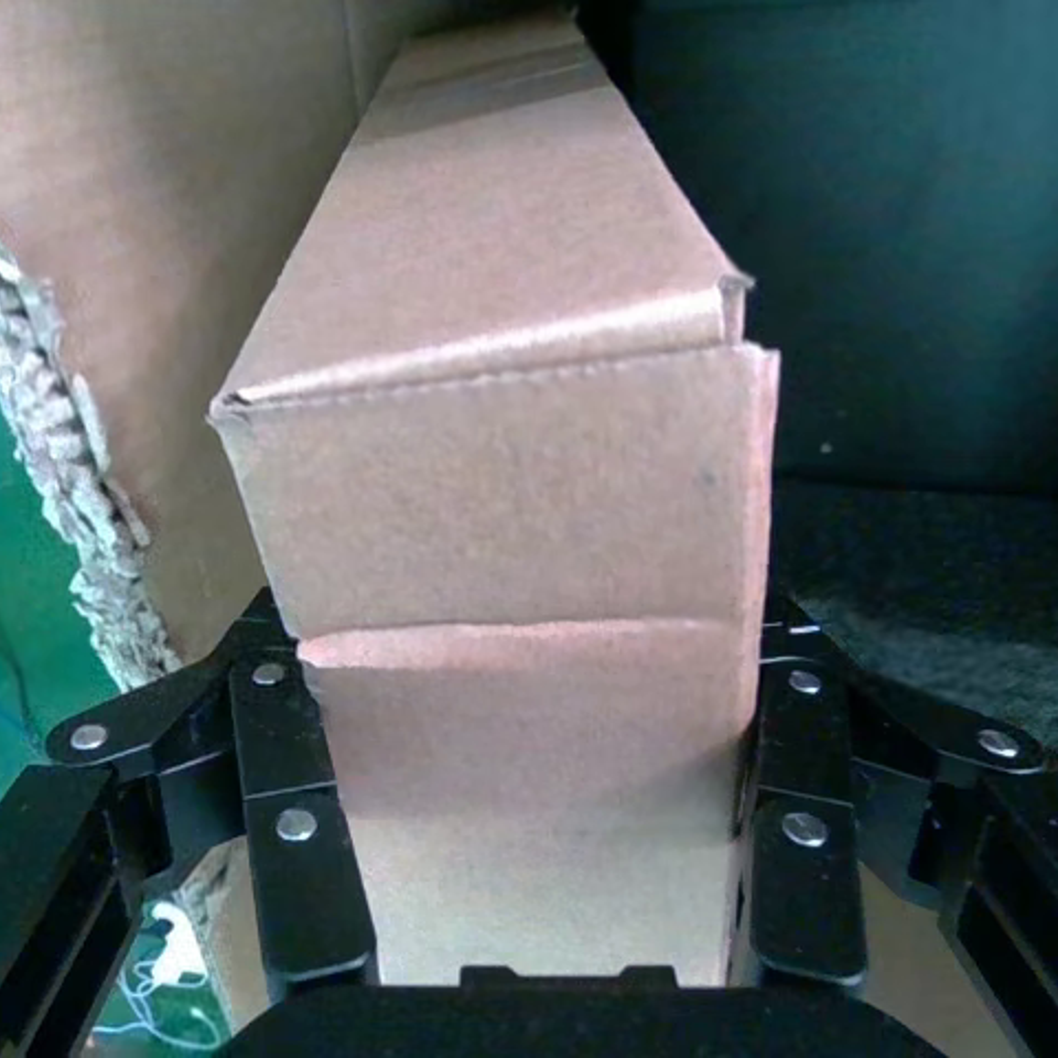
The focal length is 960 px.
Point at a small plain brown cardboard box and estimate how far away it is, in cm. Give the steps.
Position in the image: (490, 417)
Opposite edges: (243, 500), (768, 500)
Span in pixels = 768 - 243 = 525 px
Physical span ≈ 6.1 cm
Depth = focal length · physical span / span in pixels = 960 · 6.1 / 525 = 11.2 cm
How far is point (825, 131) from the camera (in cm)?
31.2
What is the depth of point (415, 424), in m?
0.106
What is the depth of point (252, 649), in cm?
13.6
